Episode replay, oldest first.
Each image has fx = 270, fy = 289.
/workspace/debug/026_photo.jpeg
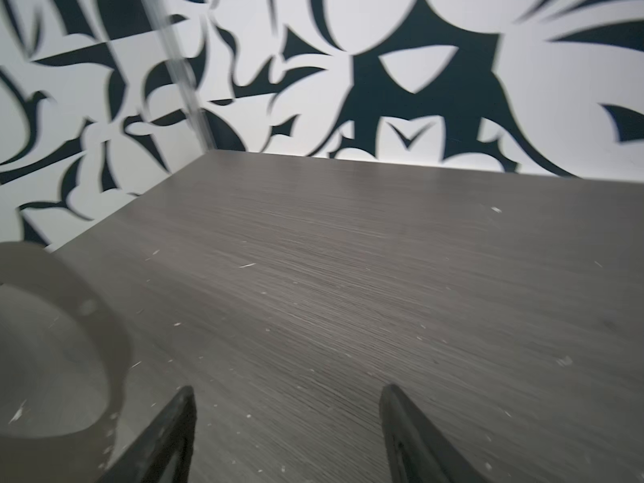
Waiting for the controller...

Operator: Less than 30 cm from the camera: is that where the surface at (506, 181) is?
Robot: Nope.
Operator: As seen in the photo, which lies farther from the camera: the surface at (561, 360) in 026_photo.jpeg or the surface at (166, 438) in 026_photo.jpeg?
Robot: surface at (561, 360) in 026_photo.jpeg
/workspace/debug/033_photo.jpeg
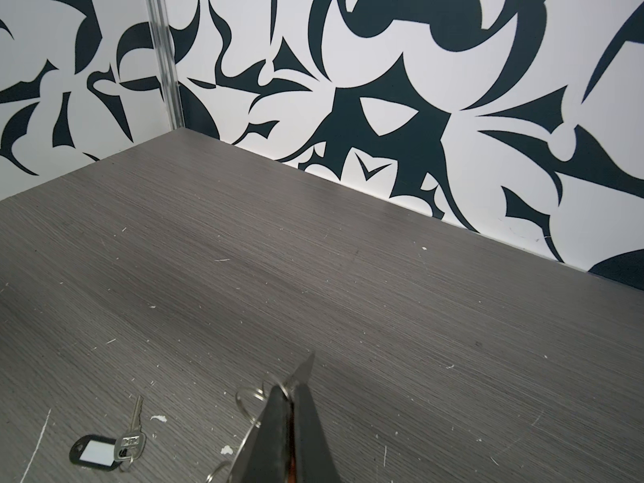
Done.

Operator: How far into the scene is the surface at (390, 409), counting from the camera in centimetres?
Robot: 30.2
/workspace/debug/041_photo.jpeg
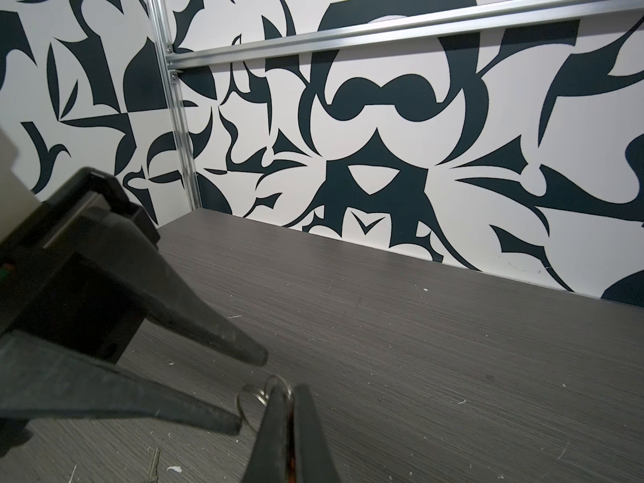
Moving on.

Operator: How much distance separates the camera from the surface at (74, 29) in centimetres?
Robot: 52.5
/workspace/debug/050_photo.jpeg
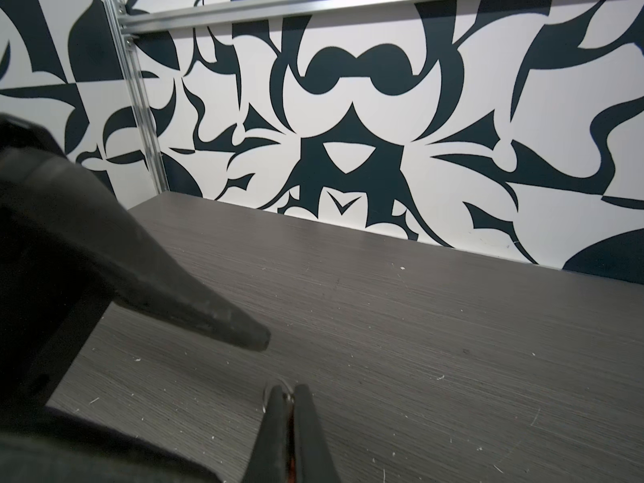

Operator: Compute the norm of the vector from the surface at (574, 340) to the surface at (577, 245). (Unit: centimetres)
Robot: 22.1
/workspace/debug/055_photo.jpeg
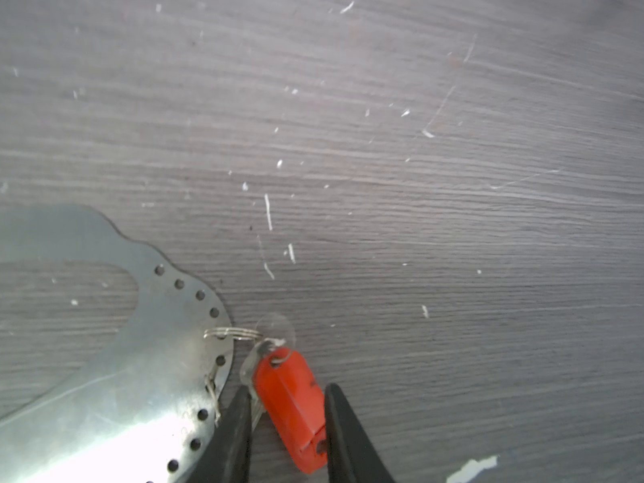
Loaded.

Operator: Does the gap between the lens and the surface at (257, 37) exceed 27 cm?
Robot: Nope.
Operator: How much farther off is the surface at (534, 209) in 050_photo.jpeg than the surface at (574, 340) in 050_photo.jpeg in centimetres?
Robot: 13.5
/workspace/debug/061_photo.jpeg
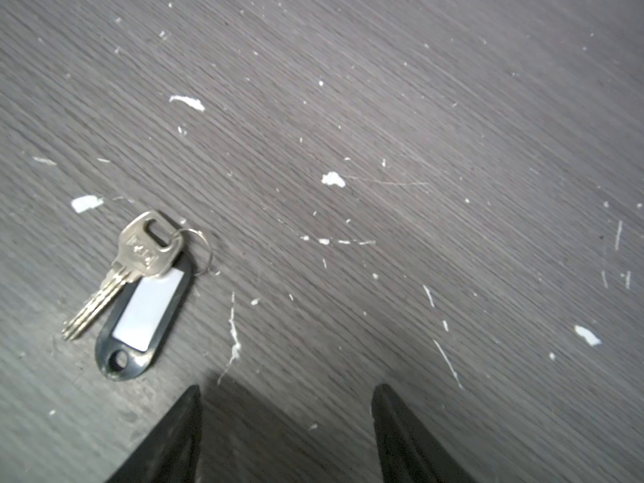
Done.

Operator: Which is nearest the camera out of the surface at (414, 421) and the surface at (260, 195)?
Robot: surface at (414, 421)
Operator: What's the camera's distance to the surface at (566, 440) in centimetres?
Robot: 12.4
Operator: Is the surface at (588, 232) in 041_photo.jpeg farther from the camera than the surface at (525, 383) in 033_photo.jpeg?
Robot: Yep.
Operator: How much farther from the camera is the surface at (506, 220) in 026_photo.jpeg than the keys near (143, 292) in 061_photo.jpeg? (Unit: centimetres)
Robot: 30.4
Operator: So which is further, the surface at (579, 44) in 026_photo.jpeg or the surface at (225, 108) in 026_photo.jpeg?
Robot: surface at (225, 108) in 026_photo.jpeg
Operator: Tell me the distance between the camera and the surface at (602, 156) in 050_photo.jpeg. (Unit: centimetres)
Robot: 48.4
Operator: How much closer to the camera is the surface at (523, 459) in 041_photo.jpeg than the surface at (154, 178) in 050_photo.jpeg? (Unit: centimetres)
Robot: 48.5
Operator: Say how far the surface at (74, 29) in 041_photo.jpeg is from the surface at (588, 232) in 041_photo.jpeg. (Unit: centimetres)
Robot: 106.9
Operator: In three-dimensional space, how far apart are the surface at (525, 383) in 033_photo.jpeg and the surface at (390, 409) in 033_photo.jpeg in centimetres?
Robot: 17.7
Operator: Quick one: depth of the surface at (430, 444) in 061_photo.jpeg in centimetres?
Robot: 7.0
